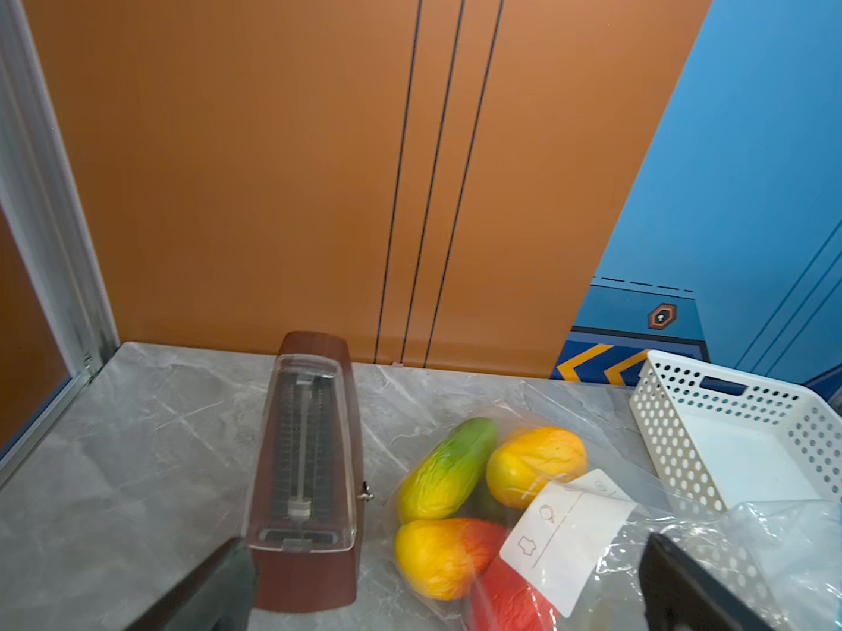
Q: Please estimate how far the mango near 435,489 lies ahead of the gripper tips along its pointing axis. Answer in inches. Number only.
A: 7.4
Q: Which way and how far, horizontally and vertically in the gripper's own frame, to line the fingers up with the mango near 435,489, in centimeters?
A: left by 1.2 / down by 18.2
